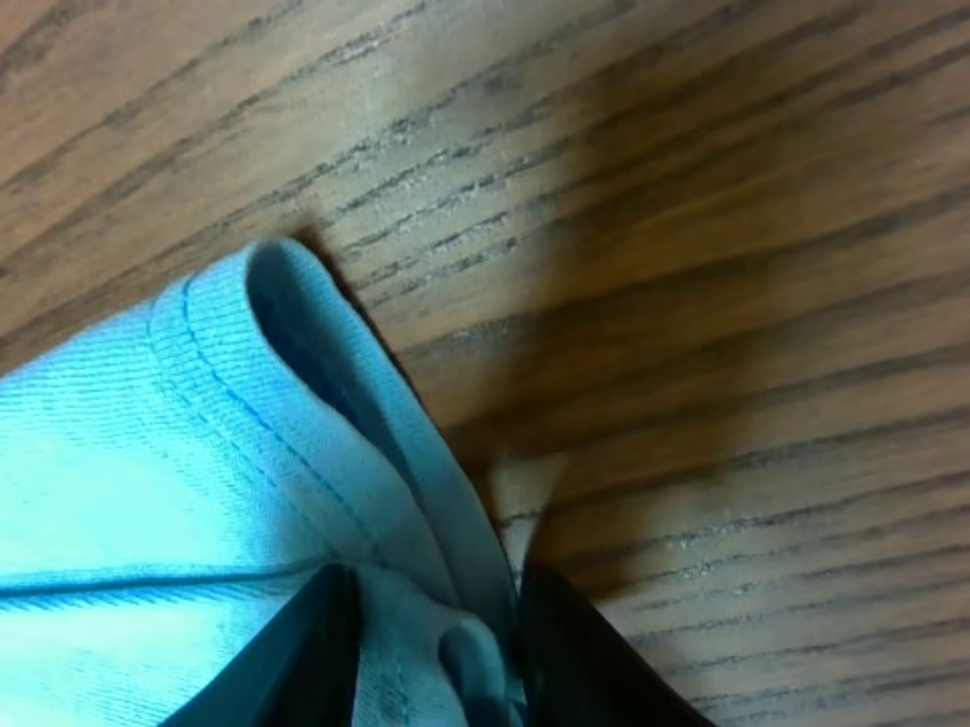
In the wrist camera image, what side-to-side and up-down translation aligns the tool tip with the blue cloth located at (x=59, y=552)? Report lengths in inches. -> Adjust 2 inches to the left and 0 inches up.
